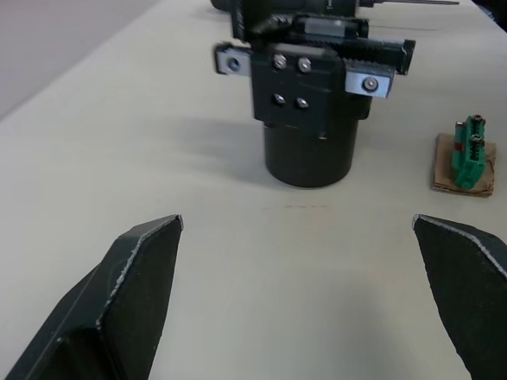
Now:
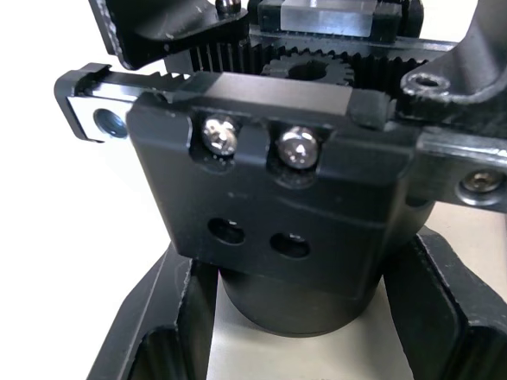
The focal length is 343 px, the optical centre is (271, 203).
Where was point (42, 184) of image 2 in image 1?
[158, 122]
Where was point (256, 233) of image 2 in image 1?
[289, 107]
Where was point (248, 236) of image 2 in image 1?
[286, 109]
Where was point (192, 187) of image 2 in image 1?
[266, 88]
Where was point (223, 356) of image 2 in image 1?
[264, 197]
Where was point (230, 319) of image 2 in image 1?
[268, 183]
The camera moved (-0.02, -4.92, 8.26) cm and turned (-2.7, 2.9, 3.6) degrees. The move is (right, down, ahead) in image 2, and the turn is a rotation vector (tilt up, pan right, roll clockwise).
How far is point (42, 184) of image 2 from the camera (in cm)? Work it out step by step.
In image 1: (158, 122)
Lens distortion: small
With the camera's turn undone = (158, 122) rotated by (2.7, -2.9, -3.6) degrees = (131, 111)
Disparity in x = 131 - 42 = 89 px
Pixels from centre = 131 - 271 = -140 px
Depth = (focal length * move right - pixels from centre * move ahead) / disparity = (343 * (-0.02) - (-140) * 8.26) / 89 = (-6.86 - (-1156.4)) / 89 = 1149.54 / 89 = 12.9 cm
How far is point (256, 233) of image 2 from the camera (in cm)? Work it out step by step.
In image 1: (289, 107)
Lens distortion: small
With the camera's turn undone = (289, 107) rotated by (2.7, -2.9, -3.6) degrees = (265, 89)
Disparity in y = 89 - 233 = -144 px
Pixels from centre = 89 - 203 = -114 px
Depth = (focal length * move down - pixels from centre * move ahead) / disparity = (343 * (-4.92) - (-114) * 8.26) / (-144) = (-1687.56 - (-941.64)) / (-144) = -745.92 / (-144) = 5.2 cm
